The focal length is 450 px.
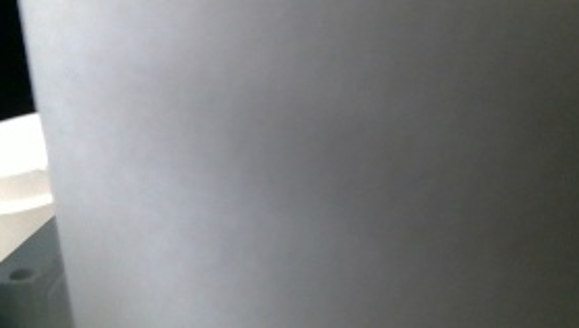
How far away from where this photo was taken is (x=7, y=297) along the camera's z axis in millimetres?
66

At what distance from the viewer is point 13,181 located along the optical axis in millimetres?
123

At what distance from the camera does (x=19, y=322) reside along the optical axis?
2.63 inches

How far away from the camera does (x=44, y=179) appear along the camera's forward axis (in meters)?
0.13

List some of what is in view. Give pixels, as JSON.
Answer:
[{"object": "cup", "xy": [370, 183]}]
